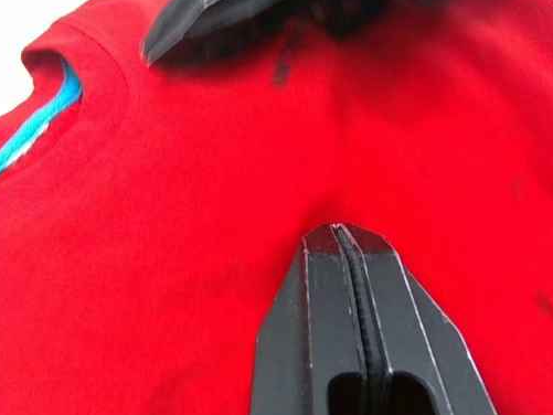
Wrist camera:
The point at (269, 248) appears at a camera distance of 9.9 cm.
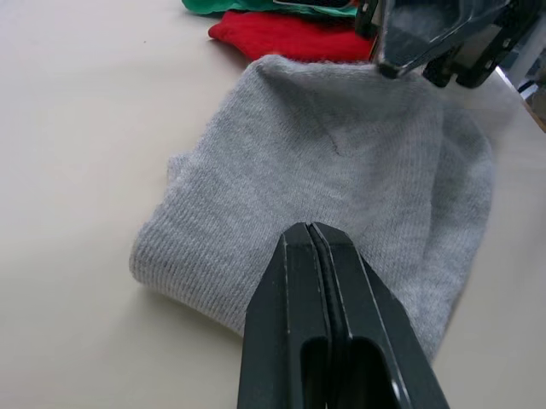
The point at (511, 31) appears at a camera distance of 13.9 cm.
